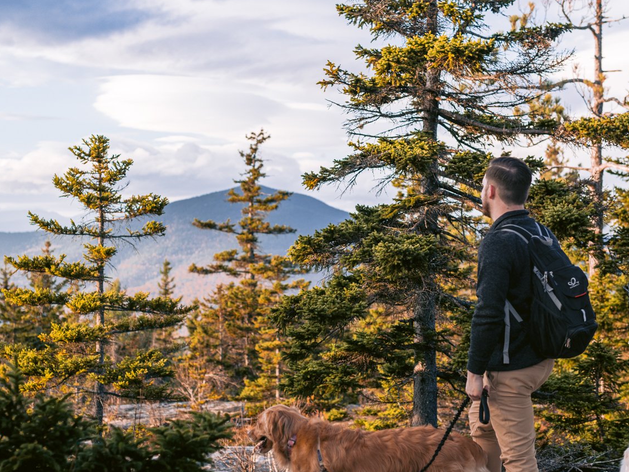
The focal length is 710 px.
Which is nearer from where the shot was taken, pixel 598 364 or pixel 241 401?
pixel 598 364

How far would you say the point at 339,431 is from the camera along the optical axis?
480cm

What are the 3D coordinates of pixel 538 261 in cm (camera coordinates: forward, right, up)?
(417, 128, -16)

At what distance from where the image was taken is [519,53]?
11.8m

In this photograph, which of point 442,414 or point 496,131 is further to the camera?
point 442,414

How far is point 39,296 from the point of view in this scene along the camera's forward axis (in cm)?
1675

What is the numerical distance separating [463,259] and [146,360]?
832 cm

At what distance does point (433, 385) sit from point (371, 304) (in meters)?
1.53

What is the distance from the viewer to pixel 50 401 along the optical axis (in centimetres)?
304

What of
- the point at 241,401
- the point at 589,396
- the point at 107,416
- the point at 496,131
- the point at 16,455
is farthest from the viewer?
the point at 241,401

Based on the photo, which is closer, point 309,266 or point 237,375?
point 309,266

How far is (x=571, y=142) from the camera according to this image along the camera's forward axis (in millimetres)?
10891

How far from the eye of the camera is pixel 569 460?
9630 mm

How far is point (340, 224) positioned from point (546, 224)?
292cm

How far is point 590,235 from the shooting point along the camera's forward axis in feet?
31.5

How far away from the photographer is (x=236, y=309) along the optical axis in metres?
37.2

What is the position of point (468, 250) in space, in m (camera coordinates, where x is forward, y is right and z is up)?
(11.11, 2.35, -0.24)

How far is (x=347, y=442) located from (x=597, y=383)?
749 cm

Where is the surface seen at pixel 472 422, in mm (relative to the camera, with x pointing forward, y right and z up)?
(4663, 1028, -1224)

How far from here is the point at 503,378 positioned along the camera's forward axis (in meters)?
4.20

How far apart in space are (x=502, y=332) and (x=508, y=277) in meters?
0.32

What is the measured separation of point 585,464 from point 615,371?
2.17 meters

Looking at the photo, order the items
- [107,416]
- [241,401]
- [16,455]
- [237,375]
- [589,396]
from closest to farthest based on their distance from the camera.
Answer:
[16,455]
[589,396]
[107,416]
[241,401]
[237,375]
